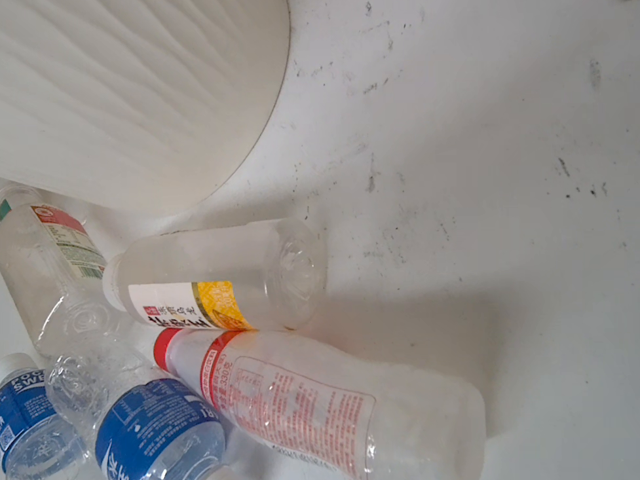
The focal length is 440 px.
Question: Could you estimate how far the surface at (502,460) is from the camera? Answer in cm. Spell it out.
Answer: twenty centimetres

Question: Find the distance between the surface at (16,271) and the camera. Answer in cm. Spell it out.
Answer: thirty-one centimetres

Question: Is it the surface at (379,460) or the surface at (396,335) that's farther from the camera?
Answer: the surface at (396,335)

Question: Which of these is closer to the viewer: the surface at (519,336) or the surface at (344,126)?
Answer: the surface at (519,336)

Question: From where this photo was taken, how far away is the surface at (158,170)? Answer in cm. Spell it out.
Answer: twenty-eight centimetres

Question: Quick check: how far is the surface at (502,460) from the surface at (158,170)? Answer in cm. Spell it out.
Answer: twenty-five centimetres

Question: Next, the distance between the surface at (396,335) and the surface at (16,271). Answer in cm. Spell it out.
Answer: twenty-seven centimetres

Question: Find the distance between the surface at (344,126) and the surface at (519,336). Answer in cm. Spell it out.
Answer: fifteen centimetres

